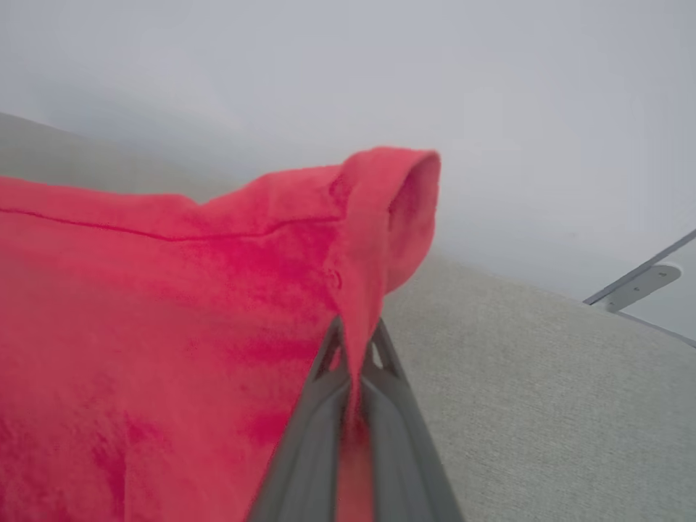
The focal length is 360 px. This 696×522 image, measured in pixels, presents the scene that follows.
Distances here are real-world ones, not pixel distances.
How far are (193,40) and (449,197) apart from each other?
35.1 centimetres

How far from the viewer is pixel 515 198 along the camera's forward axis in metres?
0.447

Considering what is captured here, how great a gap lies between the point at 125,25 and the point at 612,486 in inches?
25.20

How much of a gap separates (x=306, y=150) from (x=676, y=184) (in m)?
0.423

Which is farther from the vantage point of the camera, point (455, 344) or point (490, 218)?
point (490, 218)

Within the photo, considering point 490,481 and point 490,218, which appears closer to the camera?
point 490,481

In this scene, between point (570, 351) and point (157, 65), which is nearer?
point (570, 351)

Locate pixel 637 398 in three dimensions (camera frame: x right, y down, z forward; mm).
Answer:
(258, 123, 310)

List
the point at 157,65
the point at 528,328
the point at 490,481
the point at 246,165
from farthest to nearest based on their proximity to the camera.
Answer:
the point at 246,165
the point at 157,65
the point at 528,328
the point at 490,481

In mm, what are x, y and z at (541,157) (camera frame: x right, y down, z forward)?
(212, -113, 388)

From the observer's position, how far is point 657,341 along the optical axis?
343 mm

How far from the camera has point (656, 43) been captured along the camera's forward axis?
26.6 centimetres

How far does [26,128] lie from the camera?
45.3 centimetres

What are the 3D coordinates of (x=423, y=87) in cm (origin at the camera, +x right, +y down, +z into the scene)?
(7.5, -17.4, 35.5)

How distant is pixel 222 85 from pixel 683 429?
22.78 inches

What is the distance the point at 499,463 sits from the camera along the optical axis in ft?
0.896

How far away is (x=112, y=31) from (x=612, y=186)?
59.2 centimetres

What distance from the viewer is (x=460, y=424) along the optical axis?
11.19 inches

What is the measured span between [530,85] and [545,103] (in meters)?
0.026

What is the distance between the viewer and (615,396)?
0.309m

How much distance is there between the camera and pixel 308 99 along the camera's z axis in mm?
402

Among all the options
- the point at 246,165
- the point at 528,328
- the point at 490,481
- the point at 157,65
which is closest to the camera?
the point at 490,481

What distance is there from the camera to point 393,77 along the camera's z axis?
1.164ft
